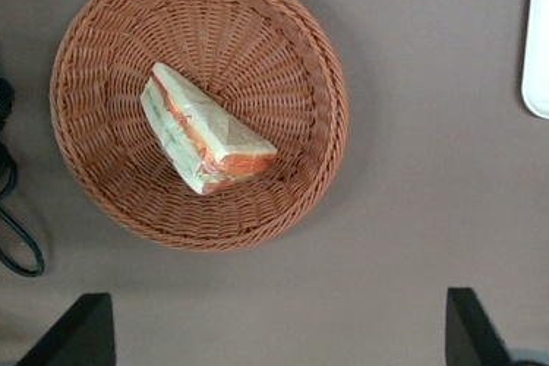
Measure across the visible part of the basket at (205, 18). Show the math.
Real size ≈ 28.9 cm
Edge pixels: (51, 104), (346, 104)
Size in the image = 346 - 51 = 295 px
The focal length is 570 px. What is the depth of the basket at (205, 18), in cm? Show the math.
Depth = focal length × real size / size in the image = 570 × 28.9 / 295 = 55.8 cm
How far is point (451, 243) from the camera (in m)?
0.65
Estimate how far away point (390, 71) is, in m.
0.60
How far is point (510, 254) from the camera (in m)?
0.65
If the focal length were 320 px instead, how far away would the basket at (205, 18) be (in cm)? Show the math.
Depth = focal length × real size / size in the image = 320 × 28.9 / 295 = 31.3 cm
